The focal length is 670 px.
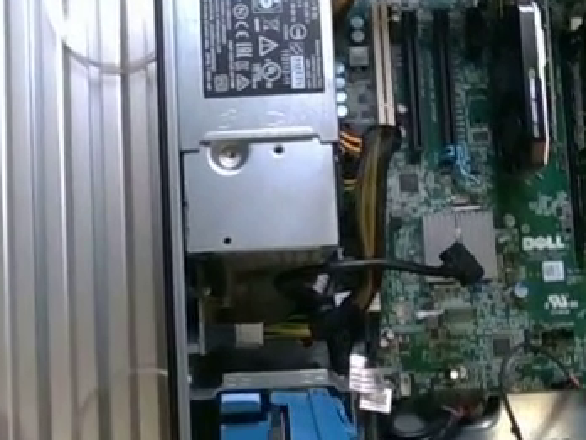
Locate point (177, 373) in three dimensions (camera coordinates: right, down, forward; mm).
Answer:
(-47, 62, 262)

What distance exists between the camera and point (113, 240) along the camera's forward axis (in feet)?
1.464

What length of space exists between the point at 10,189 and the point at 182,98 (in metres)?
0.227

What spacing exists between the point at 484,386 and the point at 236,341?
0.585ft

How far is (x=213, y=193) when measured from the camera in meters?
0.276

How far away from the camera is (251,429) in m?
0.273

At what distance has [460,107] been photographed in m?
0.437

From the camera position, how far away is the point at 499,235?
0.426 metres

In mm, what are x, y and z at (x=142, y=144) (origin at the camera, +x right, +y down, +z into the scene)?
(-103, -51, 455)

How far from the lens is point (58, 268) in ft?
1.453

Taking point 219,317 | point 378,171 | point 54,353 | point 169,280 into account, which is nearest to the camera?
point 169,280

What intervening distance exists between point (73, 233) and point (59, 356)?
0.084 meters

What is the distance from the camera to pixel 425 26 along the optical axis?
1.449 feet

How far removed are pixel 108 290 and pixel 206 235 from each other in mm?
194

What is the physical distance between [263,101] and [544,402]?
0.286 metres

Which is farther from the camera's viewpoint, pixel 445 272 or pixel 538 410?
pixel 538 410

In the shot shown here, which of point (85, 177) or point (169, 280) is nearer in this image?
point (169, 280)

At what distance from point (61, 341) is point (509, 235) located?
0.302m

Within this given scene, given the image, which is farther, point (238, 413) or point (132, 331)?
point (132, 331)

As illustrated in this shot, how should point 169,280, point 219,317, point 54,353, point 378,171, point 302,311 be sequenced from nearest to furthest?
point 169,280, point 219,317, point 378,171, point 302,311, point 54,353

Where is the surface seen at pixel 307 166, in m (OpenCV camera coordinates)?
(0.006, -0.022, 0.279)

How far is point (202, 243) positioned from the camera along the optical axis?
0.273 m

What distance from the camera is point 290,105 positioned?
28.1 cm
